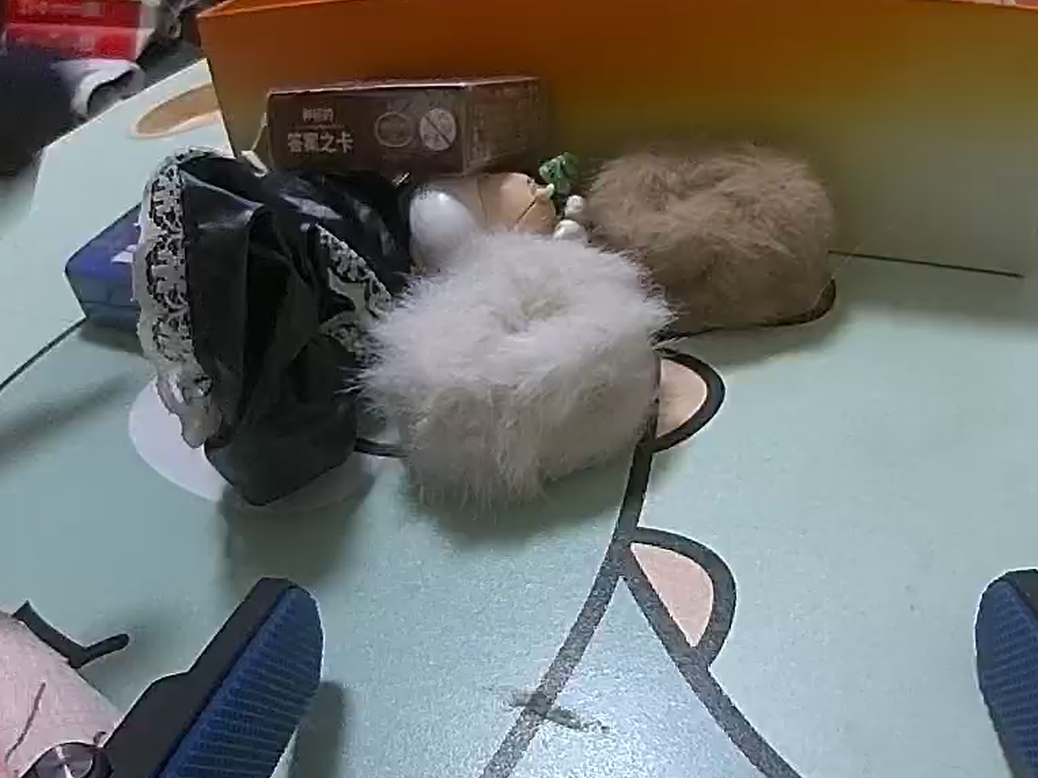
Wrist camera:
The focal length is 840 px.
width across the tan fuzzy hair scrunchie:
0.050 meters
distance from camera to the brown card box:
0.188 meters
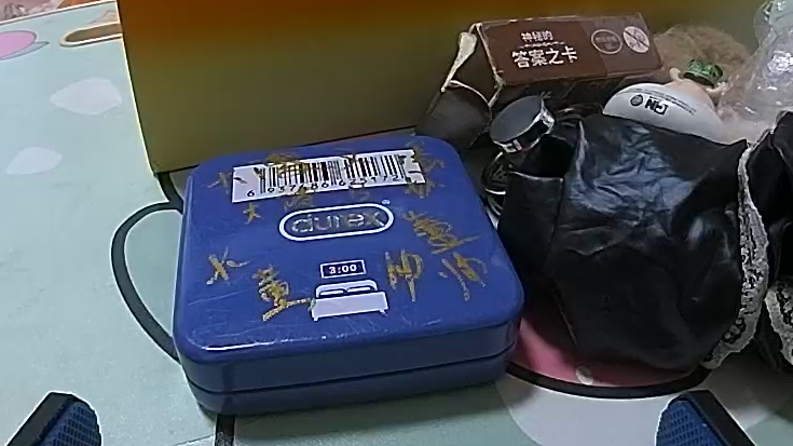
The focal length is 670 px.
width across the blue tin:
0.062 meters
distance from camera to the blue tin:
0.121 meters
